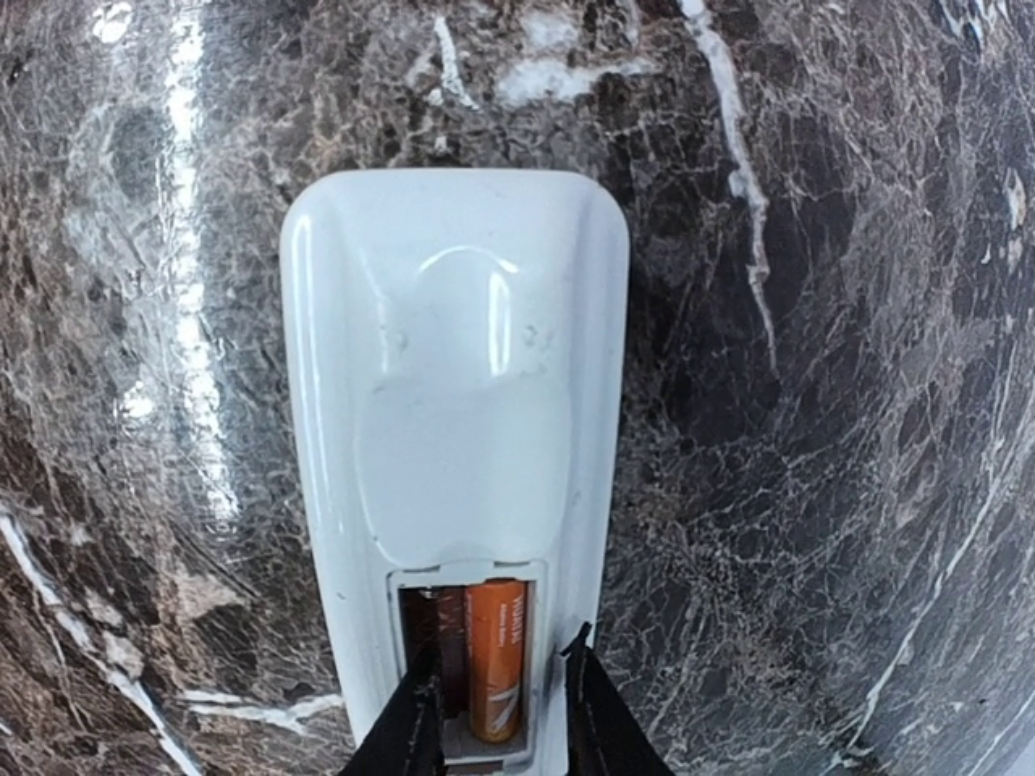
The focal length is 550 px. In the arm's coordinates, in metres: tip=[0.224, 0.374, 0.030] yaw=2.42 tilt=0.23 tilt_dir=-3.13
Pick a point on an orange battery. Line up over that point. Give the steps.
Orange battery: at (497, 657)
Where the gripper would land: (504, 670)
Gap right in the picture ≈ -0.002 m
Gap up in the picture ≈ 0.009 m
Picture right, in the arm's axes = (cos(yaw), sin(yaw)) = (cos(2.42), sin(2.42)) = (-0.751, 0.661)
Picture up, in the arm's axes = (-sin(yaw), cos(yaw)) = (-0.661, -0.751)
Move = gap right × picture right + gap up × picture up = -0.002 × (-0.751, 0.661) + 0.009 × (-0.661, -0.751) = (-0.004, -0.008) m
Target = tip + move = (0.224, 0.374) + (-0.004, -0.008) = (0.220, 0.366) m
Distance to move = √((-0.004)² + (-0.008)²) = 0.009 m
Lined up before the move (within 0.02 m)? 0.009 < 0.02, so yes
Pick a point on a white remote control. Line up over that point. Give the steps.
White remote control: at (461, 404)
Where the gripper would land: (504, 670)
Gap right in the picture ≈ -0.006 m
Gap up in the picture ≈ 0.054 m
Picture right, in the arm's axes = (cos(yaw), sin(yaw)) = (cos(2.42), sin(2.42)) = (-0.751, 0.661)
Picture up, in the arm's axes = (-sin(yaw), cos(yaw)) = (-0.661, -0.751)
Move = gap right × picture right + gap up × picture up = -0.006 × (-0.751, 0.661) + 0.054 × (-0.661, -0.751) = (-0.031, -0.045) m
Target = tip + move = (0.224, 0.374) + (-0.031, -0.045) = (0.193, 0.329) m
Distance to move = √((-0.031)² + (-0.045)²) = 0.055 m
Lined up before the move (within 0.02 m)? 0.055 ≥ 0.02, so no
